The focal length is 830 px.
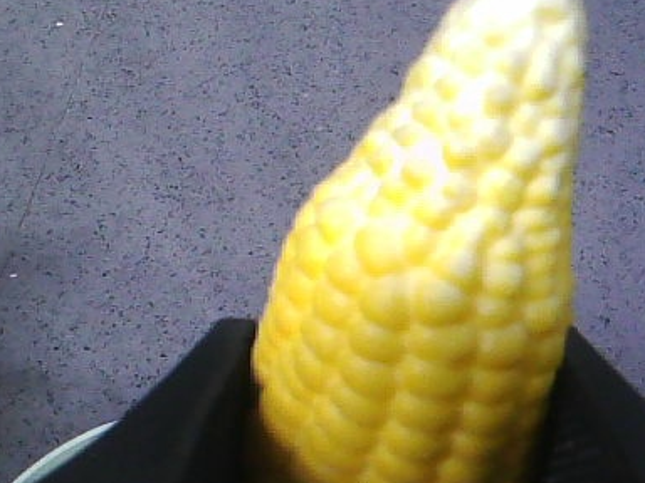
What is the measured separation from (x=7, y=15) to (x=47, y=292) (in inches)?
8.50

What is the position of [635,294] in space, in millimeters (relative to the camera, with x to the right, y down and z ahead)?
(170, 29, 442)

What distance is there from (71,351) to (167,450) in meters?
0.384

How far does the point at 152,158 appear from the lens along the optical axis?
1.663 feet

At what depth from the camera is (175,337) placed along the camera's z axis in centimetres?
45.0

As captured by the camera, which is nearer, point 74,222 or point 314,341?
point 314,341

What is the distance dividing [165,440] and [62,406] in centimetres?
37.1

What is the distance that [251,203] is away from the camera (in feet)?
1.607

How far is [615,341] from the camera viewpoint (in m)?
0.432

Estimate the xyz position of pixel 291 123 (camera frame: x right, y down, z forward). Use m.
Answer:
(-0.019, -0.074, 0.515)

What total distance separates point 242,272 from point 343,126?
0.370ft

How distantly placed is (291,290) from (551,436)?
36mm

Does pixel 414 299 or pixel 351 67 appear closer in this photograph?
pixel 414 299

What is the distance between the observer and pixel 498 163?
9.2cm

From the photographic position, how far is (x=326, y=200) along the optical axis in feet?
0.328

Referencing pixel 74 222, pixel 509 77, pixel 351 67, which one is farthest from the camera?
pixel 351 67

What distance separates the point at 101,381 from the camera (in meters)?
0.439

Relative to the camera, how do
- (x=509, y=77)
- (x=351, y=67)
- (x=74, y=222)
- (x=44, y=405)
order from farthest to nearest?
(x=351, y=67) → (x=74, y=222) → (x=44, y=405) → (x=509, y=77)

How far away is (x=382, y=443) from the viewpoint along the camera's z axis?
0.097m

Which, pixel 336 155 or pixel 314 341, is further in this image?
pixel 336 155

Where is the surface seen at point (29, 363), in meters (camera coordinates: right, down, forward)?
(-0.148, 0.061, 0.447)

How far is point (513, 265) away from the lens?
9.2 cm
